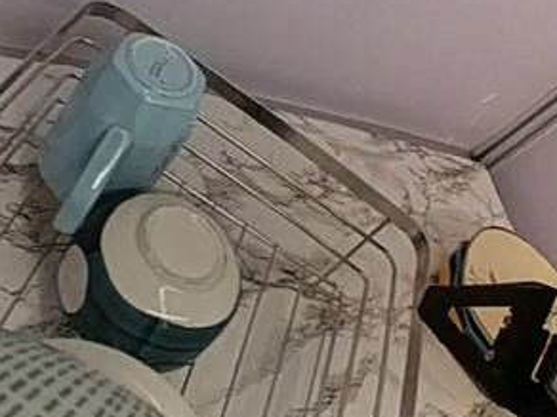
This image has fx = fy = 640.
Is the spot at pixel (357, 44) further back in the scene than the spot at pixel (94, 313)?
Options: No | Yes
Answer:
Yes
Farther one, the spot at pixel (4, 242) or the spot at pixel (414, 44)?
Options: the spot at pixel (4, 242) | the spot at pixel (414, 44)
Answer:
the spot at pixel (414, 44)
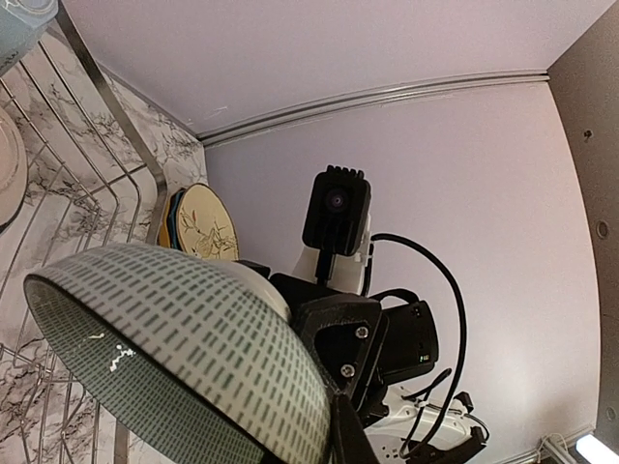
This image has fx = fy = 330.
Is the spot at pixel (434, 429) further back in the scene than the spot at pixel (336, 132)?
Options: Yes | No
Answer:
No
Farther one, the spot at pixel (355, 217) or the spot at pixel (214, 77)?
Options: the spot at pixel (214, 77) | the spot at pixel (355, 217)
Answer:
the spot at pixel (214, 77)
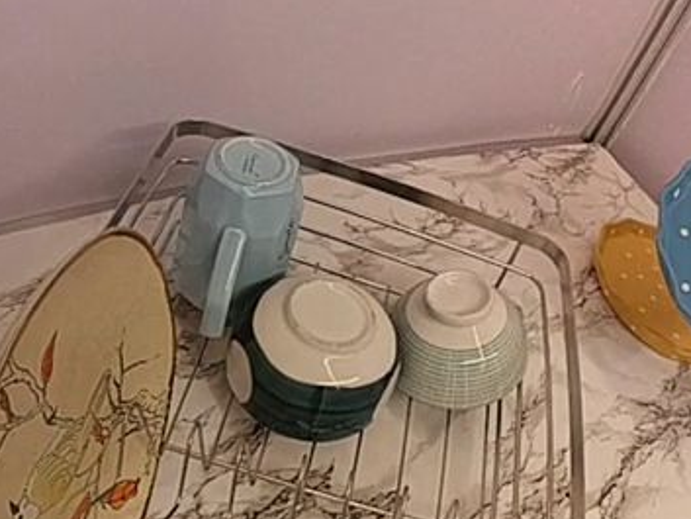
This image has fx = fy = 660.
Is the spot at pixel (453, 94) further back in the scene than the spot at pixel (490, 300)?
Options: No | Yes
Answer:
Yes
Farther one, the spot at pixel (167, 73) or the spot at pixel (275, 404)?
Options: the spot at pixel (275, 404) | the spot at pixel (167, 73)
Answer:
the spot at pixel (167, 73)
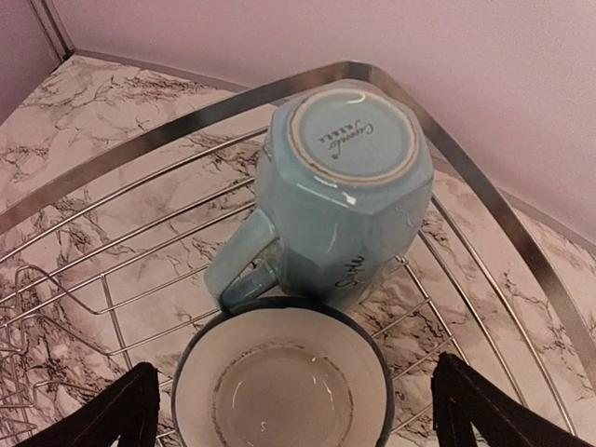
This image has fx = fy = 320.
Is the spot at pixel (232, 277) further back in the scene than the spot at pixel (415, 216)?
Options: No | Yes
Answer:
Yes
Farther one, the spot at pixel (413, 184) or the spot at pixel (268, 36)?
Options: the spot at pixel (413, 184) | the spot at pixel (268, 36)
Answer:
the spot at pixel (268, 36)
